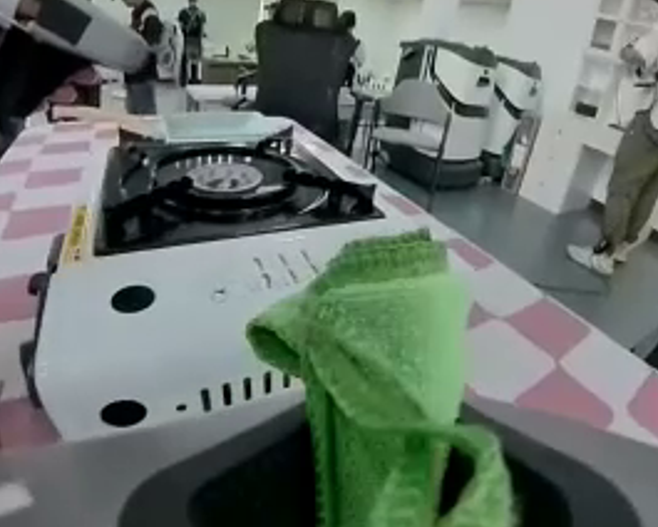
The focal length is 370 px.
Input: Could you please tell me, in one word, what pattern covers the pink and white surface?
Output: Checkered
Input: Tell me if the crumpled green cloth at (x=383, y=413) is farther away than the point at (x=482, y=90). (Y/N)
Output: N
Input: Need depth of the point at (x=140, y=391) from the camera. [cm] Number only.
Output: 15
Input: Estimate the camera's range to the point at (x=410, y=123). [cm] Number only.
Output: 256
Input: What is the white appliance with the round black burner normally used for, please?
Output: It is a stove, normally used for cooking or heating food.
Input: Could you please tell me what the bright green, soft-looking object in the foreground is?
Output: It is a green cloth.
Input: What is the direct line distance between the crumpled green cloth at (x=383, y=413) and the point at (x=559, y=207) in cm? Number only.
Output: 302
